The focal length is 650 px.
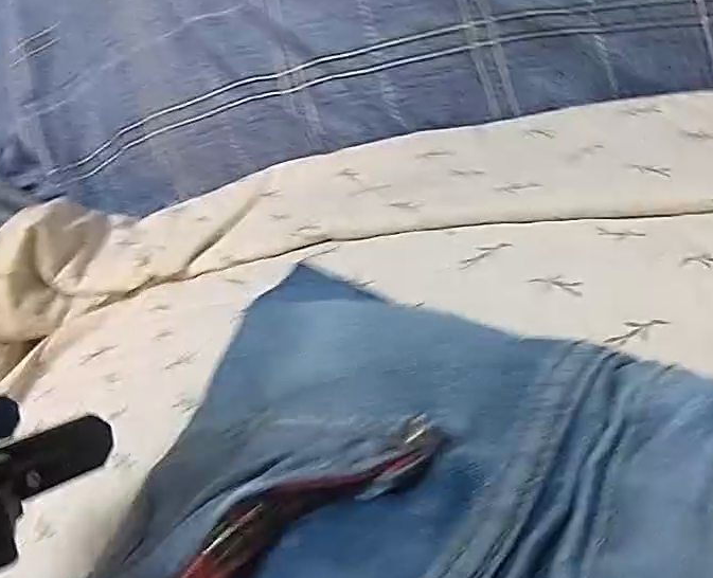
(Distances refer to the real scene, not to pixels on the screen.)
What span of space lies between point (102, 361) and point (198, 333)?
9.0 centimetres

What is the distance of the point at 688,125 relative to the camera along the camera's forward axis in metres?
0.334

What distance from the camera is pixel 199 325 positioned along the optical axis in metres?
0.402

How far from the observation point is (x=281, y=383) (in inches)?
8.32

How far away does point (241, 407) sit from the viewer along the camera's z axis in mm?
211

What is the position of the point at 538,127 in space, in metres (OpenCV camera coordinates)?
(0.116, -0.110, 0.408)

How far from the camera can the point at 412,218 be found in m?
0.376

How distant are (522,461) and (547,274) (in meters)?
0.146

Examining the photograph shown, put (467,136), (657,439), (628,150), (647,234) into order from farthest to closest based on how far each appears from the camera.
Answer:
1. (467,136)
2. (628,150)
3. (647,234)
4. (657,439)

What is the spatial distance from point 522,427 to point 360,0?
1.272 feet

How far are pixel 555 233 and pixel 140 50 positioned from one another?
42.7 centimetres

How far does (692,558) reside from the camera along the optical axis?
0.376ft

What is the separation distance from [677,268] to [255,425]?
17.9 centimetres

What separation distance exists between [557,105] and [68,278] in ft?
1.338

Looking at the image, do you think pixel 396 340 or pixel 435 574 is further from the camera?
pixel 396 340

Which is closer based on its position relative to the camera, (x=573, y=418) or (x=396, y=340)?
(x=573, y=418)

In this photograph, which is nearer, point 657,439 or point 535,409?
point 657,439

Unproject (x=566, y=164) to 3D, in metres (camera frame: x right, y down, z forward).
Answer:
(0.117, -0.075, 0.354)

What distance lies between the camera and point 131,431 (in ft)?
1.102

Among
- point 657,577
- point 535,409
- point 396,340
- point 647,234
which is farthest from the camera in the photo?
point 647,234

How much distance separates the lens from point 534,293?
27.6 centimetres

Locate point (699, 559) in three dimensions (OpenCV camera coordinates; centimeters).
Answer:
(7.2, 5.4, 11.3)

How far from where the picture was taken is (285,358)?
0.715ft
